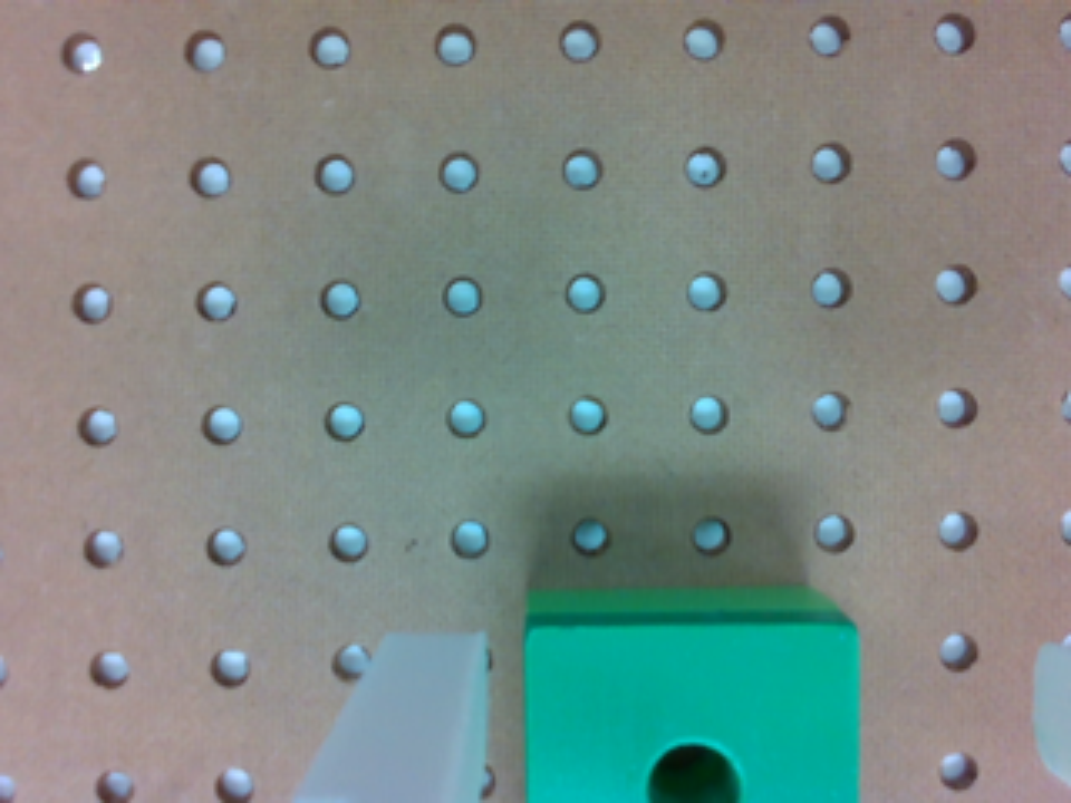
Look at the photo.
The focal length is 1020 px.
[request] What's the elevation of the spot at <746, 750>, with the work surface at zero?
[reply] Roughly 0.031 m
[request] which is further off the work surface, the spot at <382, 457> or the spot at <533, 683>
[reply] The spot at <533, 683>
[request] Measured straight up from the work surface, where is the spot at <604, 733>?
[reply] Roughly 0.031 m
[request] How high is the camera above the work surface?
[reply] Roughly 0.212 m
